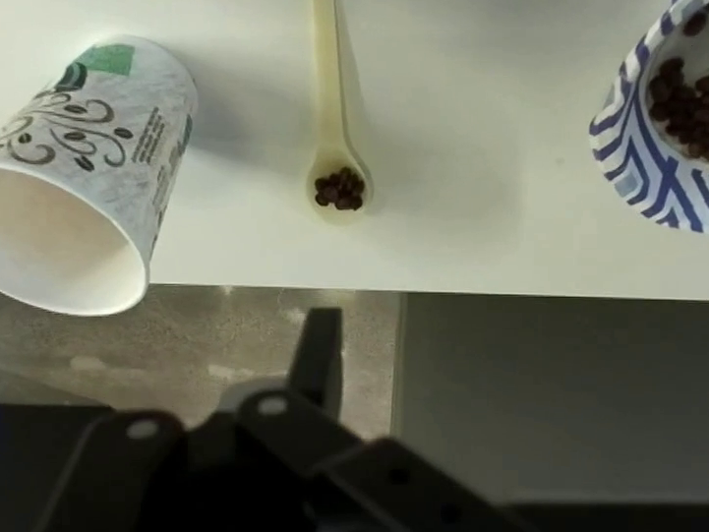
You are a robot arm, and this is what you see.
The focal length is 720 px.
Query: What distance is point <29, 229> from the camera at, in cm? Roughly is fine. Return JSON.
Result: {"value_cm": 32}
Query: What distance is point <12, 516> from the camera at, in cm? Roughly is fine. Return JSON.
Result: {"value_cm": 212}
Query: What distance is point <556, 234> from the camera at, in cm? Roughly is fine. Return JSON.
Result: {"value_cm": 40}
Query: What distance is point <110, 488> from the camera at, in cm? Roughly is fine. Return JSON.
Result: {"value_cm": 10}
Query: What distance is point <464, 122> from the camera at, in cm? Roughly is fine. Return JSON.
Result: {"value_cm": 36}
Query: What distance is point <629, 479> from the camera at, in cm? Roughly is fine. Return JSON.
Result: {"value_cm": 57}
